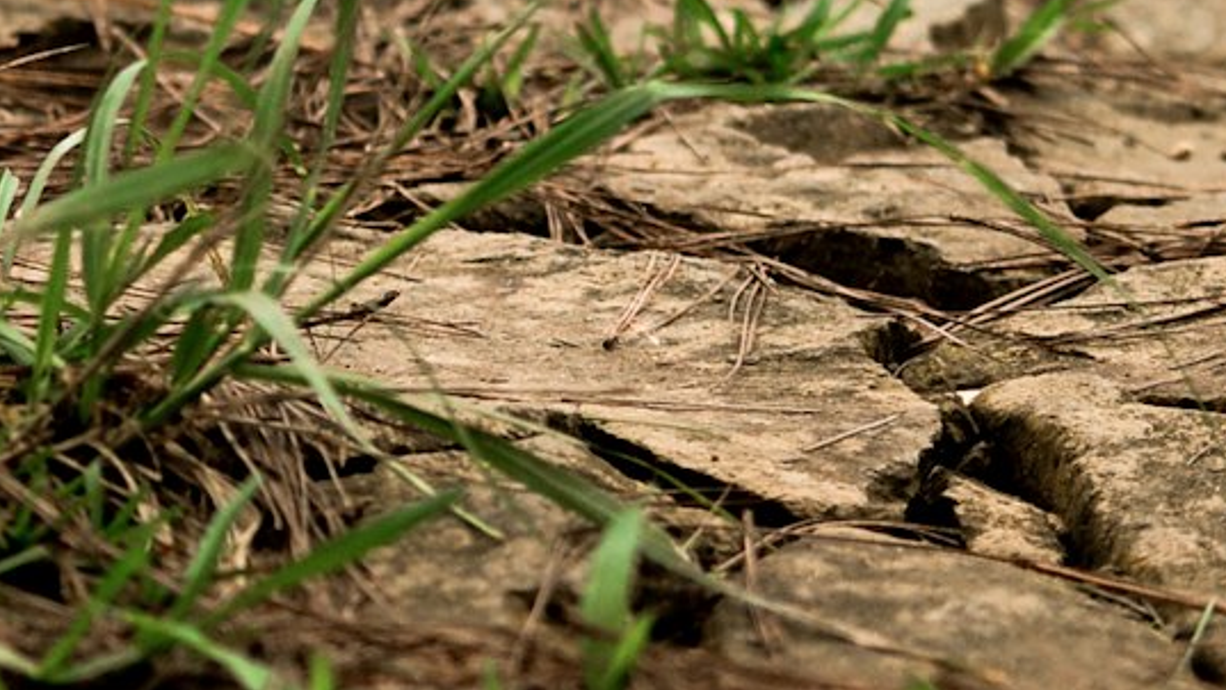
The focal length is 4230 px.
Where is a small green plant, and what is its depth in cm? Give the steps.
Position in the image: (763, 39)
Edges: (585, 51), (896, 33)
Apparent size = sqrt((896 - 585)**2 + (51 - 33)**2) = 312 px
True size ~ 12.2 cm
Distance = focal length * true size / apparent size = 4230 * 12.2 / 312 = 165.4 cm
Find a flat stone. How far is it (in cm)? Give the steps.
Position in the image: (647, 368)
Edges: (325, 314), (928, 437)
Apparent size = sqrt((928 - 325)**2 + (437 - 314)**2) = 615 px
True size ~ 21.5 cm
Distance = focal length * true size / apparent size = 4230 * 21.5 / 615 = 147.9 cm
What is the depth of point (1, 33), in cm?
165.7
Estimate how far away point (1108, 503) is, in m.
1.422
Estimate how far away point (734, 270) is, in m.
1.549
